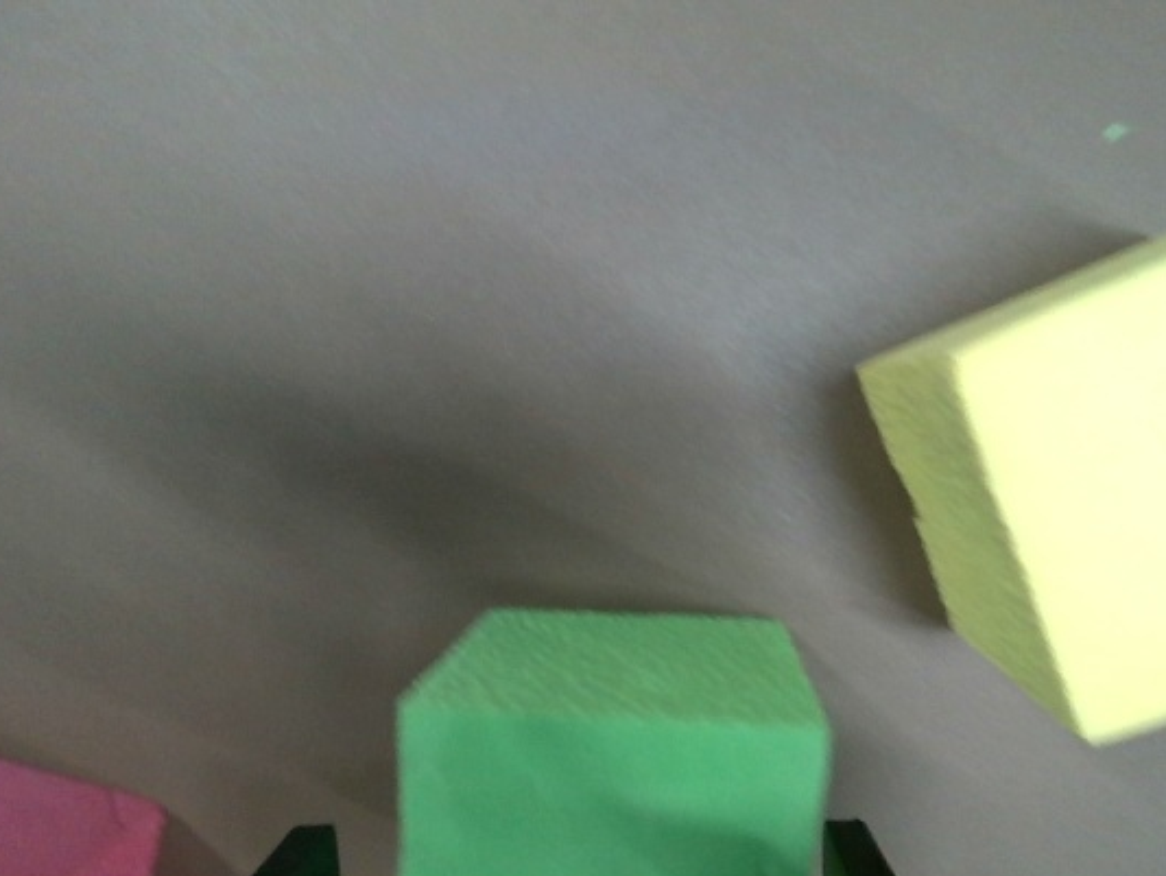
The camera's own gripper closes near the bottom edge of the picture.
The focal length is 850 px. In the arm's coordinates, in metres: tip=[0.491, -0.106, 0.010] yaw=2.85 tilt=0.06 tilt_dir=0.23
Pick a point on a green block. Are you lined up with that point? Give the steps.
Green block: at (612, 853)
Where the gripper would land: (582, 835)
Gap right in the image ~ 0.010 m
Gap up in the image ~ 0.024 m (measured in the arm's xy plane; from this camera angle, the point appears below the landing spot)
Image right, in the arm's axes = (cos(yaw), sin(yaw)) = (cos(2.85), sin(2.85)) = (-0.958, 0.287)
Image up, in the arm's axes = (-sin(yaw), cos(yaw)) = (-0.287, -0.958)
Move = gap right * image right + gap up * image up = 0.010 * (-0.958, 0.287) + 0.024 * (-0.287, -0.958) = (-0.016, -0.020) m
Target = tip + move = (0.491, -0.106) + (-0.016, -0.020) = (0.475, -0.126) m
Distance to move = sqrt((-0.016)**2 + (-0.020)**2) = 0.026 m
Lined up (within 0.02 m)? 0.026 >= 0.02, so no
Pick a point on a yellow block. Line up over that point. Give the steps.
Yellow block: at (1125, 492)
Where the gripper would land: (582, 835)
Gap right in the image ~ 0.075 m
Gap up in the image ~ 0.071 m
Image right, in the arm's axes = (cos(yaw), sin(yaw)) = (cos(2.85), sin(2.85)) = (-0.958, 0.287)
Image up, in the arm's axes = (-sin(yaw), cos(yaw)) = (-0.287, -0.958)
Move = gap right * image right + gap up * image up = 0.075 * (-0.958, 0.287) + 0.071 * (-0.287, -0.958) = (-0.092, -0.046) m
Target = tip + move = (0.491, -0.106) + (-0.092, -0.046) = (0.399, -0.152) m
Distance to move = sqrt((-0.092)**2 + (-0.046)**2) = 0.103 m
Lined up to begin with (within 0.02 m)? 0.103 >= 0.02, so no
